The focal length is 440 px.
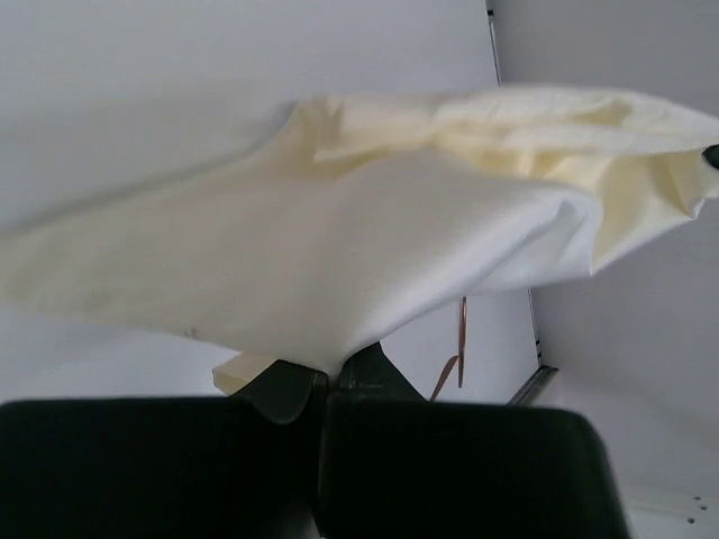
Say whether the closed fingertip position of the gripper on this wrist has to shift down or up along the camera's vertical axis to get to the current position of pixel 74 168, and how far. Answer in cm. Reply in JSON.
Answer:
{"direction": "up", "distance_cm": 9.0}

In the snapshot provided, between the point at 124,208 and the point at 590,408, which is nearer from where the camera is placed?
the point at 124,208

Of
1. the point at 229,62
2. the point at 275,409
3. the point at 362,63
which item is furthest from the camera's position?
the point at 362,63

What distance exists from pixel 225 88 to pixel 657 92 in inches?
23.75

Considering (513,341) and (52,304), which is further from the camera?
(513,341)

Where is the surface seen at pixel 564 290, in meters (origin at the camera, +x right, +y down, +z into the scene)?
(0.386, 0.031, 0.828)

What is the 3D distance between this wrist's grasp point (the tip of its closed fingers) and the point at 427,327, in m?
0.464

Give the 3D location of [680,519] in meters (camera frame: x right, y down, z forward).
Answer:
(0.579, 0.444, 0.790)

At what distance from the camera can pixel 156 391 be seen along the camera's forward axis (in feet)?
1.164

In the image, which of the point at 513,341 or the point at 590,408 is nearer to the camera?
the point at 513,341

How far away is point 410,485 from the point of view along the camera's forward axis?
0.031 metres

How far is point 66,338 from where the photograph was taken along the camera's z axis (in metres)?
0.310

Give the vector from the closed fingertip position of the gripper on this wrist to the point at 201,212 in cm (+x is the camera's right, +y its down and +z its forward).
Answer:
(-11.3, -6.3, 18.4)

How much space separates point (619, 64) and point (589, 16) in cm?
8.5

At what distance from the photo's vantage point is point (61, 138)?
0.299 m

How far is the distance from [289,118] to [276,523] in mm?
409

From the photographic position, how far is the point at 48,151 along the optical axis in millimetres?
294

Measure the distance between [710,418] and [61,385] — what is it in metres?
0.918

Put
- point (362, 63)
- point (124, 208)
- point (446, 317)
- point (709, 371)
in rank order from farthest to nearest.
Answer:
point (709, 371)
point (446, 317)
point (362, 63)
point (124, 208)

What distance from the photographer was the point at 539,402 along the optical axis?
32.85 inches

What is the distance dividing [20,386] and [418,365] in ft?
1.403

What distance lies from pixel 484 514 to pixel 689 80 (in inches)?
30.38

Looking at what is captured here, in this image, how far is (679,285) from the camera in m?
0.692

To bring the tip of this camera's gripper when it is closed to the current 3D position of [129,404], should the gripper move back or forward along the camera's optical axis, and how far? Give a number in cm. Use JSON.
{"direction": "back", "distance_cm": 11.4}

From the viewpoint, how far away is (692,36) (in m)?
0.578

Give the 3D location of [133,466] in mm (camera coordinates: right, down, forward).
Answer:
(-17, 14, 32)

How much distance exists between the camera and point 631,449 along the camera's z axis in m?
0.850
